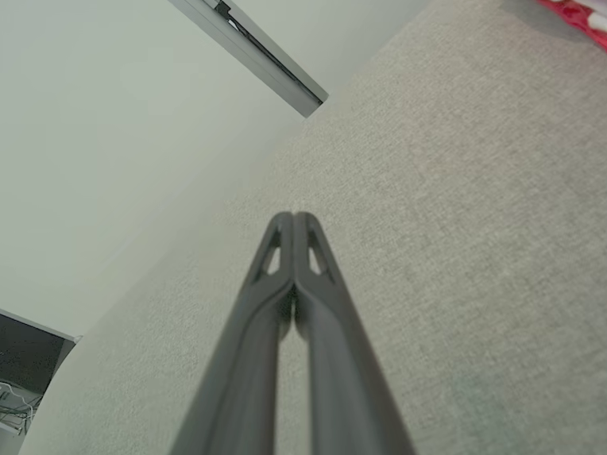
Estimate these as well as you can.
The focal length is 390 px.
The distance from the camera to the spot at pixel (137, 222) is 89.1 cm.
The spot at pixel (60, 390) has a depth from the camera of 60.8 cm.
The spot at pixel (454, 429) sits 15.4 cm from the camera.
The z-distance from the camera to the spot at pixel (363, 117) is 32.0 cm.
Of the two, the spot at pixel (118, 21) and the spot at pixel (400, 246), the one nearest the camera is the spot at pixel (400, 246).
Seen from the camera, the spot at pixel (487, 75) lies at a depth of 23.1 cm.
The distance from the spot at pixel (487, 75) to the spot at pixel (454, 429) is 19.4 cm.
